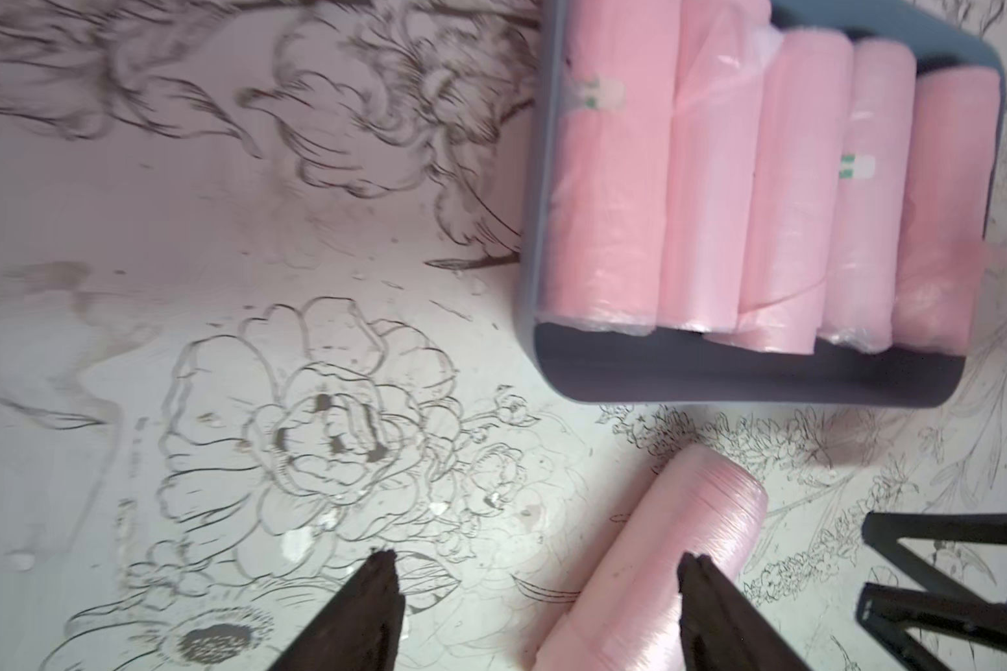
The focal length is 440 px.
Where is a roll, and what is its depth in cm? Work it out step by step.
Position in the image: (609, 192)
Endpoints: (558, 133), (669, 143)
Apparent size = sqrt((669 - 558)^2 + (143 - 133)^2) = 111 px
Physical size ≈ 4.1 cm
Depth = focal length * physical size / apparent size = 440 * 4.1 / 111 = 16.3 cm
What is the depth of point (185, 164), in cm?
14.8
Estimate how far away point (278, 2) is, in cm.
15.3
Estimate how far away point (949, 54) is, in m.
0.228
